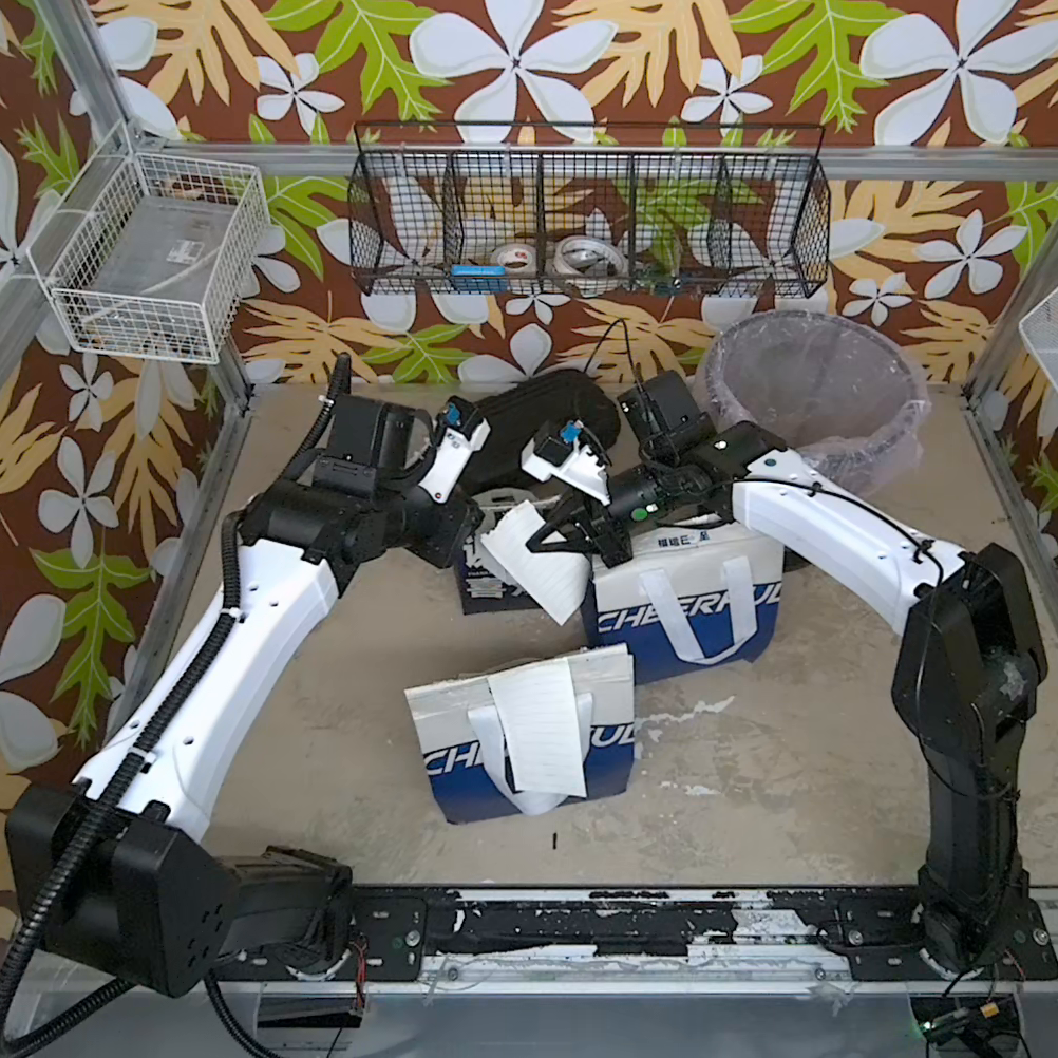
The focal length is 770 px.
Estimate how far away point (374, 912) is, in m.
0.77
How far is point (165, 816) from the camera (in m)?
0.40
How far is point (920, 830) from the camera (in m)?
0.82
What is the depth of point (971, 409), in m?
1.26
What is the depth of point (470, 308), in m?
1.17
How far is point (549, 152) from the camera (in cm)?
92.7
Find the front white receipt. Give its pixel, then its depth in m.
(536, 706), 0.678 m
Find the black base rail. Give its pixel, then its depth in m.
(693, 931), 0.765 m
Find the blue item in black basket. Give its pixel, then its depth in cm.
(467, 277), 91.5 cm
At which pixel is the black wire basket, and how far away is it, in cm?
(508, 210), 99.5 cm
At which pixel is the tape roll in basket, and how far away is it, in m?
(590, 262), 0.994 m
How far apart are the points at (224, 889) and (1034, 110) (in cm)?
111.6
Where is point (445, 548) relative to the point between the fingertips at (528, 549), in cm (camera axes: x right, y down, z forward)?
-7.0, -1.2, -10.4
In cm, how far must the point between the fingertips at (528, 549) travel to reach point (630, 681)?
18.6
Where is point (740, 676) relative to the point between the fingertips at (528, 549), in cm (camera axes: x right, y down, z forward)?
24.7, 16.4, 11.8
